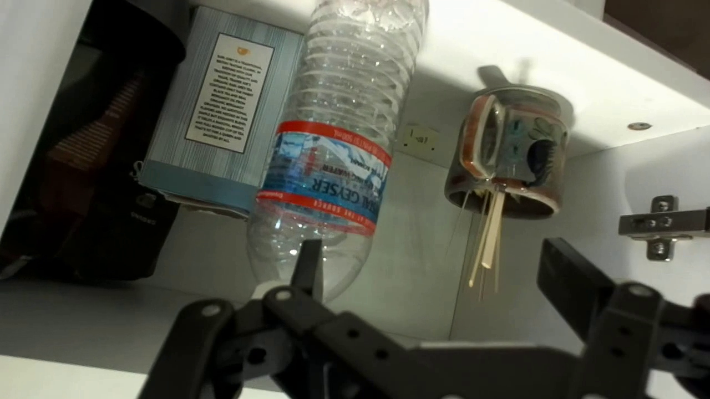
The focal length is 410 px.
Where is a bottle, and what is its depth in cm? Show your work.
Location: (350, 82)
Edges: (279, 124), (391, 152)
Size in the image = sqrt((391 - 279)^2 + (152 - 124)^2) = 115 px
True size ≈ 5.7 cm
Distance from the camera = focal length * true size / size in the image = 410 * 5.7 / 115 = 20.3 cm
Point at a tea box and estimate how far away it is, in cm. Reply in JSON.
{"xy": [227, 99], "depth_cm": 27.3}
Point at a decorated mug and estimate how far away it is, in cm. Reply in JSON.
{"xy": [532, 143], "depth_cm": 26.5}
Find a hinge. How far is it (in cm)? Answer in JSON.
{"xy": [663, 227], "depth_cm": 27.9}
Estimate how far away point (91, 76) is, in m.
0.306
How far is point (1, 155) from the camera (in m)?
0.127
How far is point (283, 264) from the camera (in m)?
0.186
